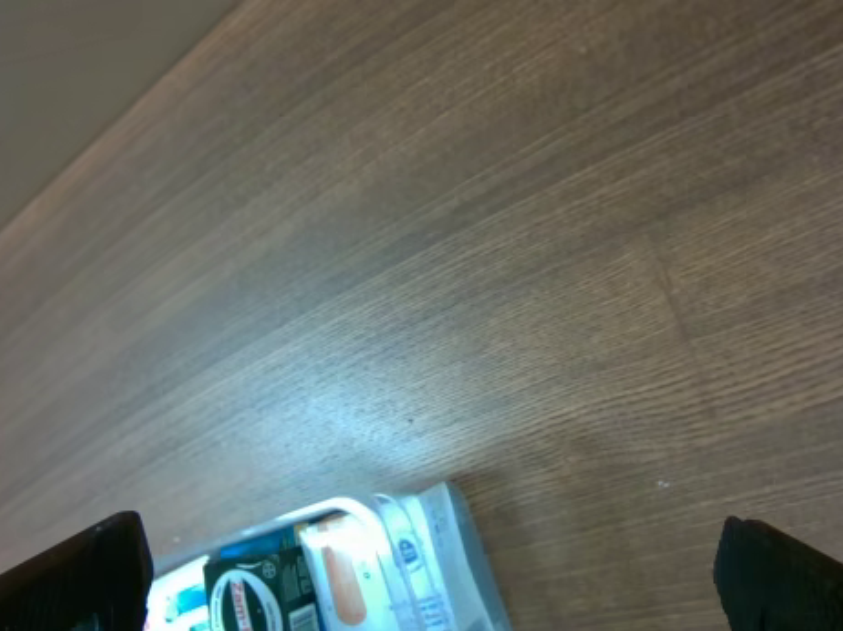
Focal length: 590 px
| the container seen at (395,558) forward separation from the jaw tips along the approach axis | 14.5 cm |
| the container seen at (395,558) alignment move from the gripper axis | left: 2.7 cm, down: 15.4 cm |
